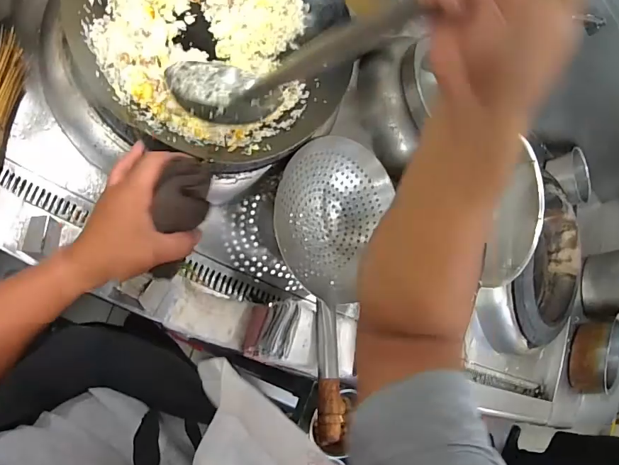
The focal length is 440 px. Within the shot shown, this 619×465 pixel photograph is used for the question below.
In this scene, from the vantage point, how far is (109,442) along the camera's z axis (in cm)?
24.3

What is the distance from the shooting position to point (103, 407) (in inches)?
11.17

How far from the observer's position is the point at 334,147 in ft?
2.487

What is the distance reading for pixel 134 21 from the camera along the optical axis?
1.759 feet

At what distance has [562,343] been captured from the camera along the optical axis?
4.215ft

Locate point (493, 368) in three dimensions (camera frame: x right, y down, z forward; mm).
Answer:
(527, 385, 1102)

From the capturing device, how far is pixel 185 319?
617mm

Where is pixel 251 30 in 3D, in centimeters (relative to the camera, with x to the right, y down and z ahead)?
(-8.4, -32.4, 64.6)

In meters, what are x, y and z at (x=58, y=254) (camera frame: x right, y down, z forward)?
(-0.221, 0.026, 0.343)

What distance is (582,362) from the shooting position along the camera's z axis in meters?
1.261

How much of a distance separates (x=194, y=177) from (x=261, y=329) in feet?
1.120

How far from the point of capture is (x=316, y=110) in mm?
620

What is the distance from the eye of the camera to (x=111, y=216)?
1.171 feet
